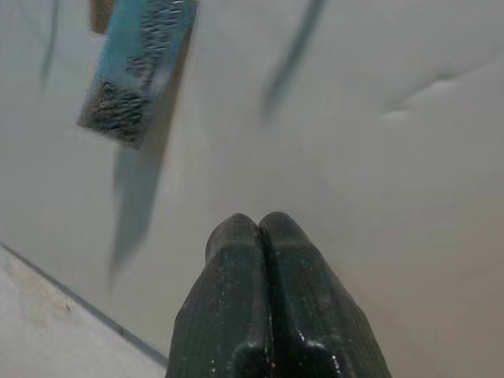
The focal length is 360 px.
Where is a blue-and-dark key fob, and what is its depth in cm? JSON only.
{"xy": [135, 68], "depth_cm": 11.1}
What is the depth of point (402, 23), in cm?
7.5
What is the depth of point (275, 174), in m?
0.099
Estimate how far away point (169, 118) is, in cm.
12.0
